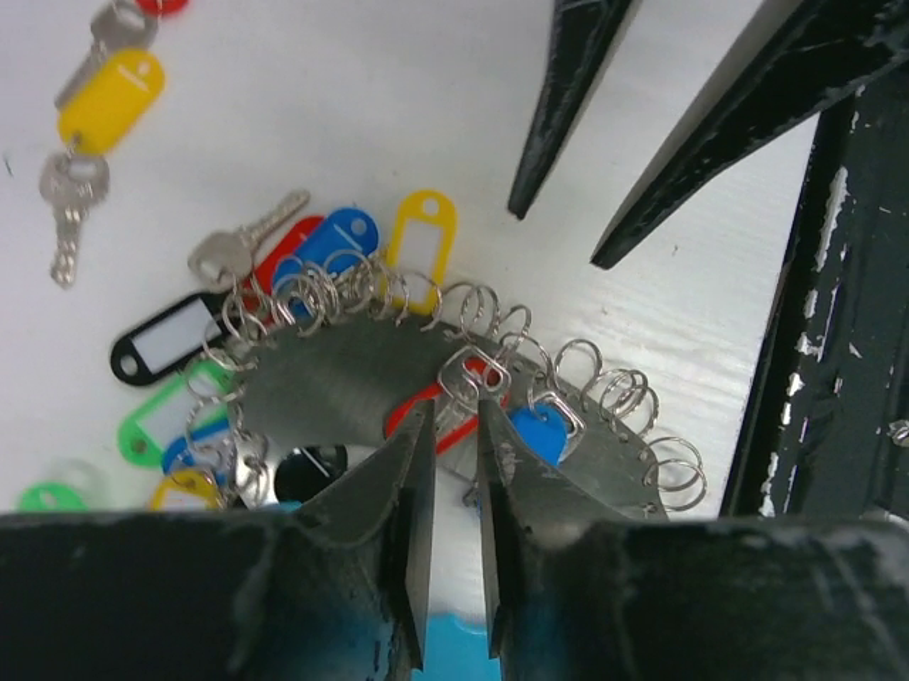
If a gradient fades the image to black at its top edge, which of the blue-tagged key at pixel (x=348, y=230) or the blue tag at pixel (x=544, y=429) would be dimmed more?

the blue-tagged key

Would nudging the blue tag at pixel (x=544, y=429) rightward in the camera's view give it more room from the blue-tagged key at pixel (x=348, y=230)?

yes

